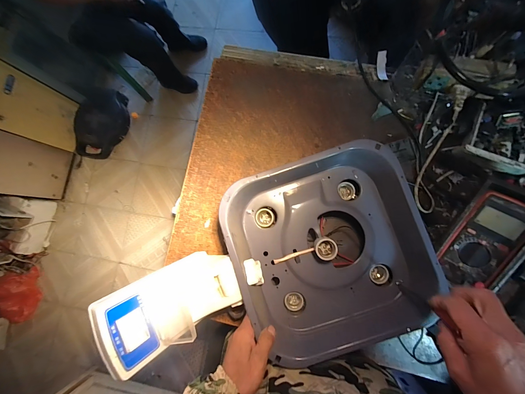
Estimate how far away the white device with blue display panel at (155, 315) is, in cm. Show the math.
Edge pixels: (97, 347), (236, 277)
True size ≈ 26.9 cm
Size in the image = sqrt((236 - 97)^2 + (347 - 277)^2) = 156 px
Focal length ≈ 240 px
Depth = focal length * true size / size in the image = 240 * 26.9 / 156 = 41.4 cm
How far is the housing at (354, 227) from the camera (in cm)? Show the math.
Edge pixels: (300, 159), (363, 347)
True size ≈ 36.0 cm
Size in the image = sqrt((363 - 300)^2 + (347 - 159)^2) = 198 px
Depth = focal length * true size / size in the image = 240 * 36.0 / 198 = 43.6 cm
